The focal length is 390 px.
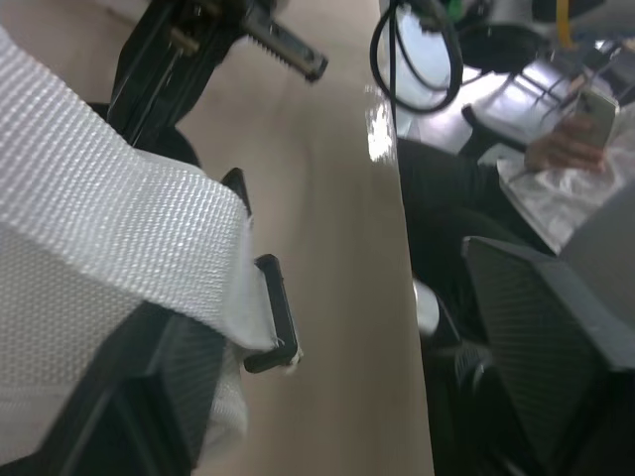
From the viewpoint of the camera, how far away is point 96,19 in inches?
8.86

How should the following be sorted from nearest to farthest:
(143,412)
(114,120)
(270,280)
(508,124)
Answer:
1. (143,412)
2. (270,280)
3. (114,120)
4. (508,124)

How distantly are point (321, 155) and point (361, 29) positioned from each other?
23.3 centimetres

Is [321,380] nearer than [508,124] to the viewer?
Yes

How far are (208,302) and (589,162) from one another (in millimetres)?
841

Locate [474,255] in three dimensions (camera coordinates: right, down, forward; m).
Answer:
(0.040, 0.005, 0.099)

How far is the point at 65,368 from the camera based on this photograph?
78mm

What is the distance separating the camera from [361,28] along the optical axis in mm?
416

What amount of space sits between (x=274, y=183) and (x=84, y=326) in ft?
0.500

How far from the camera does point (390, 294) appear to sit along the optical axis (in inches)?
8.52

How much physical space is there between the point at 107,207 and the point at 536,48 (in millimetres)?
289

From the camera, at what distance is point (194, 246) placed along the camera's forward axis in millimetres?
74

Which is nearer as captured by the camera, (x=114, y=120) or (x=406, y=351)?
(x=114, y=120)

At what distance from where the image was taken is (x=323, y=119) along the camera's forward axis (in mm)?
283

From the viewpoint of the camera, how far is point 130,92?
5.88 inches

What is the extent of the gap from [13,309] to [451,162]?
882 mm

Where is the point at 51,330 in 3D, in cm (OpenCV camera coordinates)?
(-5.5, 1.9, 7.9)

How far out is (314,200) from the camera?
0.230 m

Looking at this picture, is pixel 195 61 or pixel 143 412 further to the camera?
pixel 195 61

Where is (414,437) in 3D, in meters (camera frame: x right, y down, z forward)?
(0.043, 0.091, 0.173)

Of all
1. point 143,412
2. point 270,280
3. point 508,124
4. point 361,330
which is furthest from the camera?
point 508,124

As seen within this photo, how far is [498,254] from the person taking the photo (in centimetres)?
8.6

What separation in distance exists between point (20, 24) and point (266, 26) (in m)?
0.132
